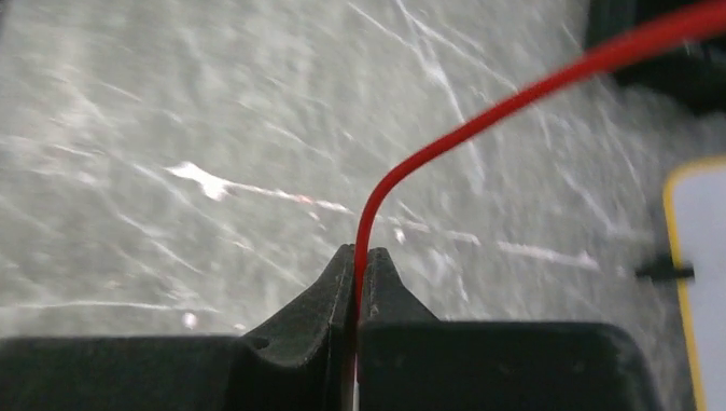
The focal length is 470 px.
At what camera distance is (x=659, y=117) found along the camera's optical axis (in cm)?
40.8

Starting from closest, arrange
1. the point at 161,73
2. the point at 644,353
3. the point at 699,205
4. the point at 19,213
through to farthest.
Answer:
the point at 19,213, the point at 161,73, the point at 699,205, the point at 644,353

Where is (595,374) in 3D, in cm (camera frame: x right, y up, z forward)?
(1.6, -1.1, 3.1)

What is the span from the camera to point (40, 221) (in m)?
0.26

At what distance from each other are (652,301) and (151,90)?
417mm

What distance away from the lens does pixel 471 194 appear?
0.34m

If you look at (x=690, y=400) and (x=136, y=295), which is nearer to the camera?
(x=136, y=295)

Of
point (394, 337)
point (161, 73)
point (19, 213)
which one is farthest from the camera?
point (161, 73)

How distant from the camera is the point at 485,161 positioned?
34.9cm

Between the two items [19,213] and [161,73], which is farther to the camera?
[161,73]

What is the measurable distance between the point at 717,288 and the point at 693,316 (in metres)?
0.03

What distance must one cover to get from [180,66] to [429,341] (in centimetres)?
29.7

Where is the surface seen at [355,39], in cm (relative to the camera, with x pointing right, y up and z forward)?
(-0.5, 11.6, 32.6)

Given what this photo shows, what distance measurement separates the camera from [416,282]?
32.4 centimetres

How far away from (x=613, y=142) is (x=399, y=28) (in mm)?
209

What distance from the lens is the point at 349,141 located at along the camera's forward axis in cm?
31.8

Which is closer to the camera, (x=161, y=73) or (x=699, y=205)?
(x=161, y=73)

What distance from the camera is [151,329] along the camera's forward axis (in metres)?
0.27

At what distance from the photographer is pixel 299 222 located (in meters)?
0.30

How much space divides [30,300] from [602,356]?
0.986ft

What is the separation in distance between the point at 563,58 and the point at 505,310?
0.696 ft

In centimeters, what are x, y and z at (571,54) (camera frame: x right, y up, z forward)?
(17.5, 12.7, 38.3)

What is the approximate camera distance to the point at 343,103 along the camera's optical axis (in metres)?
0.32
